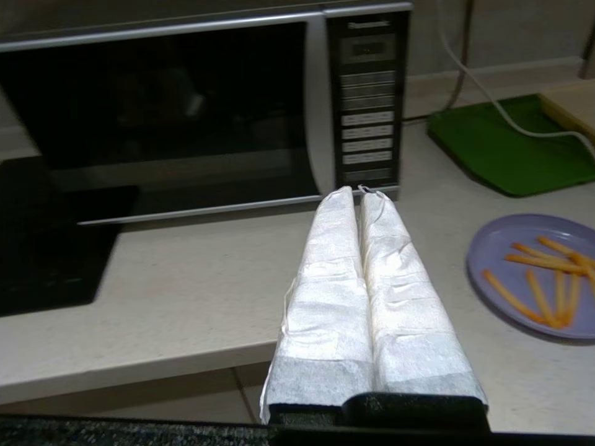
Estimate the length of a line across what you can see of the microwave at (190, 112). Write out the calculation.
Actual span: about 47.3 cm
Edge pixels: (14, 112), (401, 112)
Span in the image = 401 - 14 = 387 px
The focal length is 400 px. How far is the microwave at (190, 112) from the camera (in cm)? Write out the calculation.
Depth = focal length * actual span / span in the image = 400 * 47.3 / 387 = 48.9 cm
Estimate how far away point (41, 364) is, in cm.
44.7
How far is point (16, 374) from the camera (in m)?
0.440
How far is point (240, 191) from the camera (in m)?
0.575
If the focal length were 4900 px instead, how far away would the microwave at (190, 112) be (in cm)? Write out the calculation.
Depth = focal length * actual span / span in the image = 4900 * 47.3 / 387 = 598.9 cm
